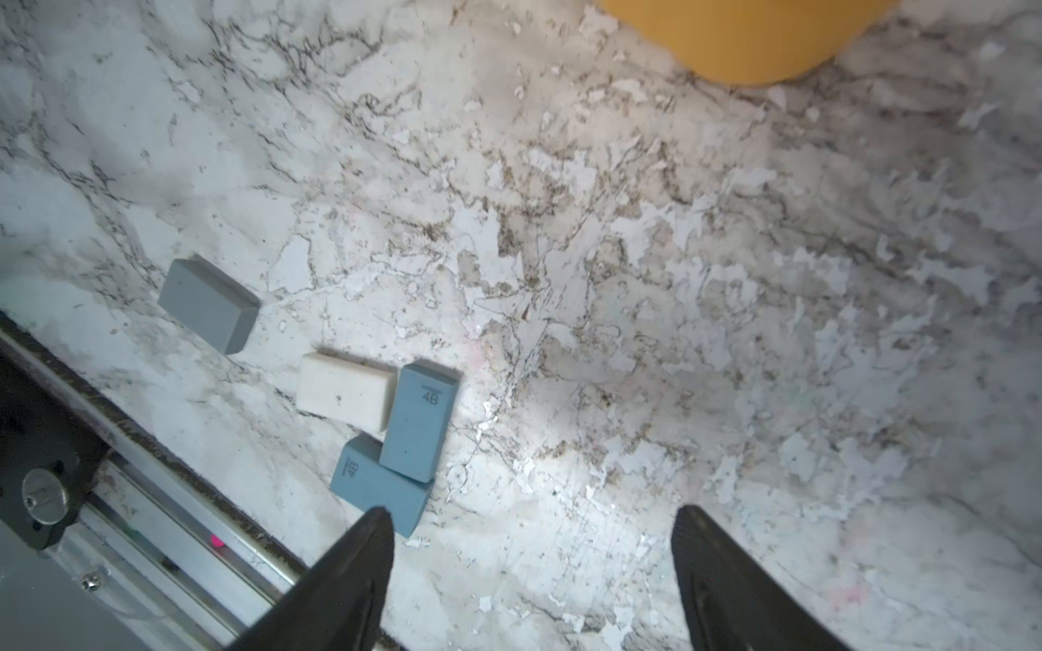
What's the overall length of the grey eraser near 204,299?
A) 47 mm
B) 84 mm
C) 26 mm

A)

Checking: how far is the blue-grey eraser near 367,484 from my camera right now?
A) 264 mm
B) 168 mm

B)

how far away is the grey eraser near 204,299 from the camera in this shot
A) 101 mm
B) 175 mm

B)

